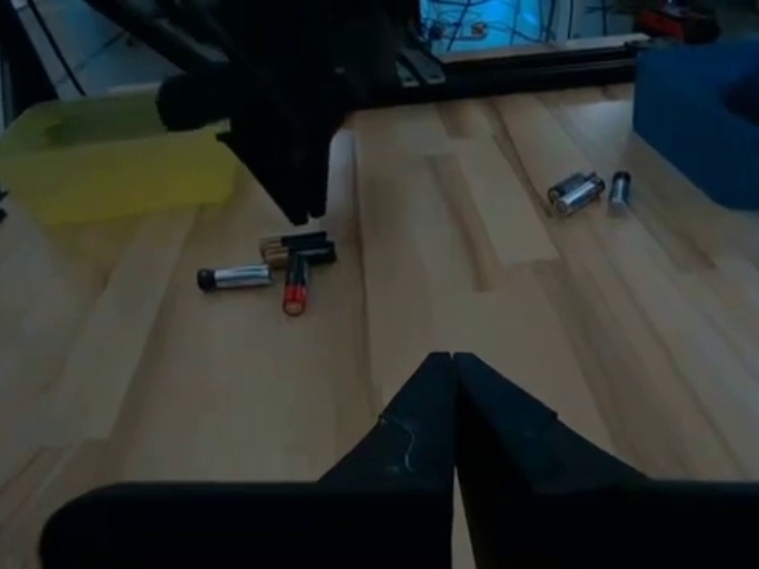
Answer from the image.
Should the TCP slide left or right to align with the silver-grey battery located at x=253, y=275? Reply in plain English.
Easy: left.
how much further does the gripper need to advance to be level with the silver-grey battery located at x=253, y=275
[m] Reply in plain English.
About 0.228 m, forward only.
